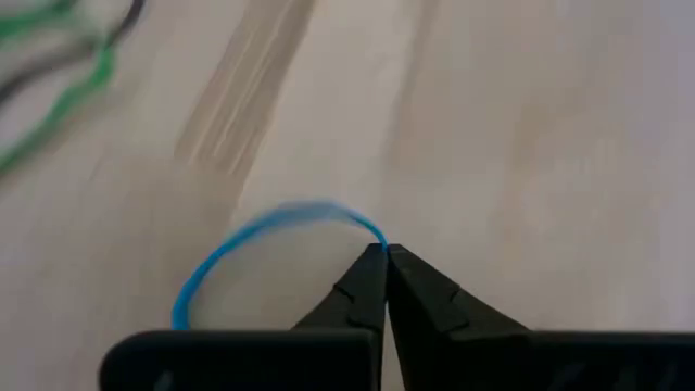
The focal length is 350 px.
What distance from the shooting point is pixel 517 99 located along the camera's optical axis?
0.149 metres

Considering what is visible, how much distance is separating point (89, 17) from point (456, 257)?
15.7 cm

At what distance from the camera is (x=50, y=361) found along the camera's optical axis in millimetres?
101

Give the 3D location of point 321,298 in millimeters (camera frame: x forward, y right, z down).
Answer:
(118, -9, 33)

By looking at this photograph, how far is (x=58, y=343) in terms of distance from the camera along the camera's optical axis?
102 mm

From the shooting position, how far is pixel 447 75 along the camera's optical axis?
14.6 centimetres

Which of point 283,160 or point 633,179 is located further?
point 633,179

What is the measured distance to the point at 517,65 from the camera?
153 millimetres

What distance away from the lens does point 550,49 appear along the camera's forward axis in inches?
6.24

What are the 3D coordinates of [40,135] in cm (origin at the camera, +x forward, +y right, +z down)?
(11.4, -10.0, -2.0)

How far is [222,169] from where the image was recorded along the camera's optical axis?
0.121m

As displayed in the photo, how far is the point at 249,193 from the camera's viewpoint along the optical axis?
12.1cm

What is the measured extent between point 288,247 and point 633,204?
144 millimetres

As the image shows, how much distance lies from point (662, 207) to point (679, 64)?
0.076m

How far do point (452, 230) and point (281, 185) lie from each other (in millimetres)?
64

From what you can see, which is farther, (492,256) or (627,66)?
(627,66)

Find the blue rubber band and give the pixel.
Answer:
(229, 243)

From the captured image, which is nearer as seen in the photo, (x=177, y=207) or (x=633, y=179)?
(x=177, y=207)
